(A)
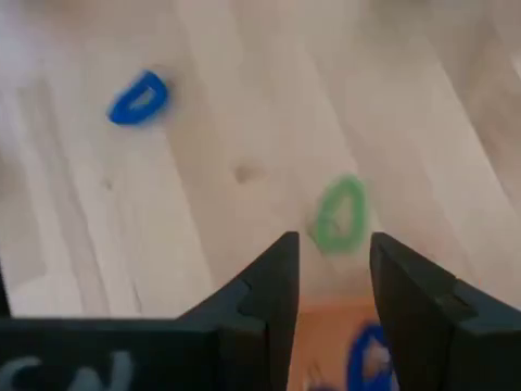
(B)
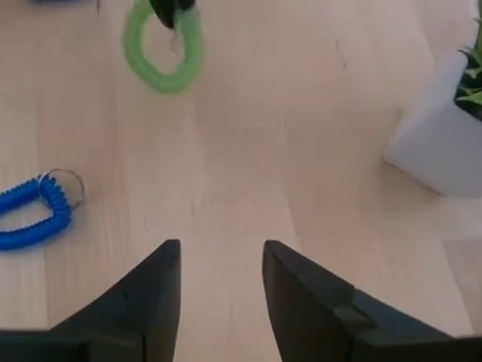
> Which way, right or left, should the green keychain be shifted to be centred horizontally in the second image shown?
right
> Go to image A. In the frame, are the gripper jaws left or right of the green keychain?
left
